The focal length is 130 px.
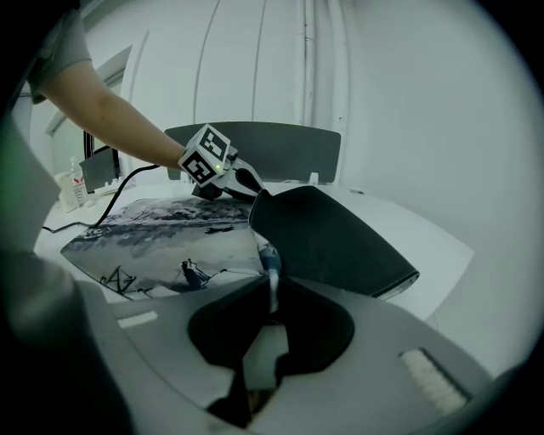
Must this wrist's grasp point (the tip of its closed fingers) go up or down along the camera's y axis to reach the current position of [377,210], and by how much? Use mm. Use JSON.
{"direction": "up", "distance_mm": 64}

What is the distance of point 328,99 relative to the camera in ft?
1.688

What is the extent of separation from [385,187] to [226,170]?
27.30 inches

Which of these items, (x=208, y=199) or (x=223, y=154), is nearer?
(x=223, y=154)

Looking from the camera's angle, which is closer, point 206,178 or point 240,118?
point 206,178

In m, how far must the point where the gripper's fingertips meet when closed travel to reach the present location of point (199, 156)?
0.215

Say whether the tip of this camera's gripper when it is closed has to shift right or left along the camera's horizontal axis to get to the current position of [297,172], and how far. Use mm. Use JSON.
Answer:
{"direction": "right", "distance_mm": 109}

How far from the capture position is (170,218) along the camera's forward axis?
0.686 ft

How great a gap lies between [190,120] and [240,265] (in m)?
0.753

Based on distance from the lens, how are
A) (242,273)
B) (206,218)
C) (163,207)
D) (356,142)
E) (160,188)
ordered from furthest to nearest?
(356,142) > (160,188) > (163,207) > (206,218) > (242,273)

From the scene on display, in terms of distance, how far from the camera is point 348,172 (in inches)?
26.76

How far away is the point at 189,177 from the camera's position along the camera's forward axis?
0.509 meters

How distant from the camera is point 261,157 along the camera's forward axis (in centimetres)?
51.8

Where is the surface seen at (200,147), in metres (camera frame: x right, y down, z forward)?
(-0.128, -0.113, 0.186)

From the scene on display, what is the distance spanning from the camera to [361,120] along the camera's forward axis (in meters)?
0.557

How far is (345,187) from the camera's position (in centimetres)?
60.6

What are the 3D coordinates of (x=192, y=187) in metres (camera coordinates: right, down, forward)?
(-0.323, -0.104, 0.446)

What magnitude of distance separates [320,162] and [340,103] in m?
0.329

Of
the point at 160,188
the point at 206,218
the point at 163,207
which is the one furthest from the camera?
the point at 160,188

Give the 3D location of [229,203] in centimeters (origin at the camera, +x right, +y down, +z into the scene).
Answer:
(-11.1, -2.5, 29.6)

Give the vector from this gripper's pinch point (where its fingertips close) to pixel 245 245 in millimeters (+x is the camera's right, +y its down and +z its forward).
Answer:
(-33, -12, 59)

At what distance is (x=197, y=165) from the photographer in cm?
20.6

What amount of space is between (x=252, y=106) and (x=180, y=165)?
1.762 ft

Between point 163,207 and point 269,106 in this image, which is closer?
point 163,207

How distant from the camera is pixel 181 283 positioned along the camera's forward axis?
0.101 metres

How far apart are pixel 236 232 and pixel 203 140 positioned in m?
0.173

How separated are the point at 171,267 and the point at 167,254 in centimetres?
2.7
